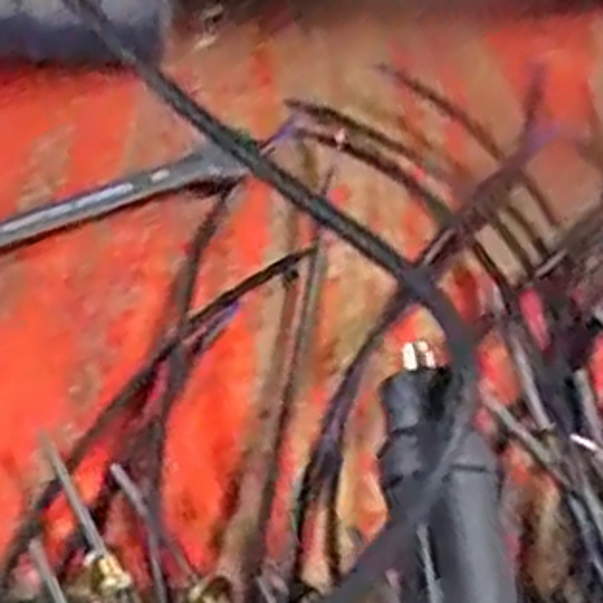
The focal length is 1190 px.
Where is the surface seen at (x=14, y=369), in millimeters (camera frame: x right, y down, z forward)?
(-96, 23, 395)

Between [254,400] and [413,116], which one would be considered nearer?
[254,400]

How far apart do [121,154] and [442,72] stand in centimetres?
12.6

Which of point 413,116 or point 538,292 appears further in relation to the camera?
point 413,116

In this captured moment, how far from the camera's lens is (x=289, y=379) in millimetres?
395

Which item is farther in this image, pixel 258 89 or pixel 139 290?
pixel 258 89

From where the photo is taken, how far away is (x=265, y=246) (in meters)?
0.414

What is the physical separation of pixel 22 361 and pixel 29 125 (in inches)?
3.84

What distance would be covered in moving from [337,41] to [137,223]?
10.9cm

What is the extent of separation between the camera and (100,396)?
39.1 centimetres

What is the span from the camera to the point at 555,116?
444 mm

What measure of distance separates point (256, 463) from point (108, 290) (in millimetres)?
80

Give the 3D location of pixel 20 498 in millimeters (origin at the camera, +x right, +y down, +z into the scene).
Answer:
(-88, 61, 374)

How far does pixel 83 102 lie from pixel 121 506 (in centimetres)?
16.0

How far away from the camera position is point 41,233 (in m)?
0.415

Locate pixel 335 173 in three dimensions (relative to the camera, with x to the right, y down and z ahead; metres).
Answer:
(0.012, -0.045, 0.419)

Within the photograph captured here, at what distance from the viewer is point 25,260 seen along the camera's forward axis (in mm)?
413

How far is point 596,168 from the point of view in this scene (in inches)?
17.03

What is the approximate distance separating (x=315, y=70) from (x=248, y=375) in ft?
0.424

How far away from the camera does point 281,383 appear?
0.395 m

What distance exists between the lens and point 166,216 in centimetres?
42.1
